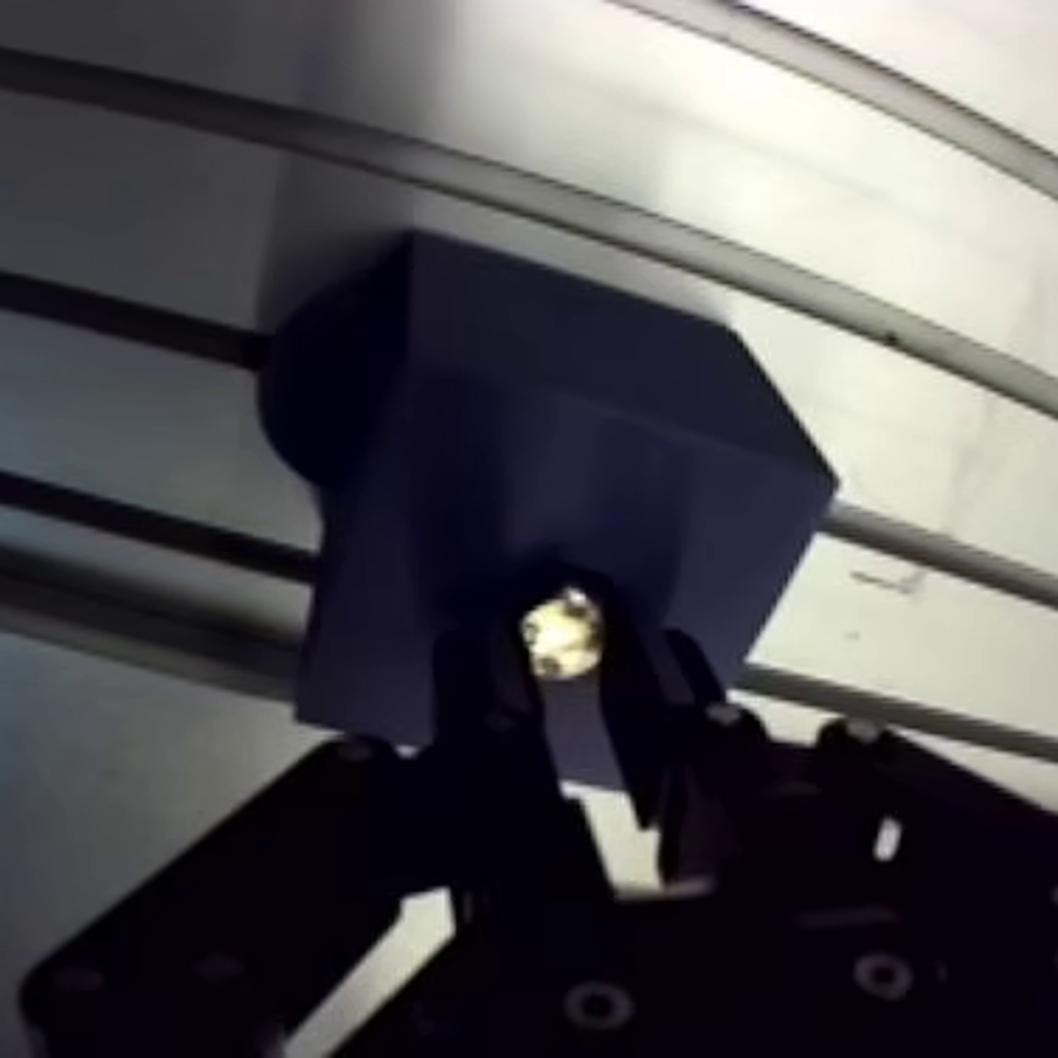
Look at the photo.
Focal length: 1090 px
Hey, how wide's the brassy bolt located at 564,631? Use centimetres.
Roughly 1.4 cm.
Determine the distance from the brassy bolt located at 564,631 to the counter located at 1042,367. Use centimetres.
About 15.3 cm apart.
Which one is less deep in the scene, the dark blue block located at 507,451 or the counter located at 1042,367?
The dark blue block is closer.
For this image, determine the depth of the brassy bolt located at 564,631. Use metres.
0.174 m from the camera.
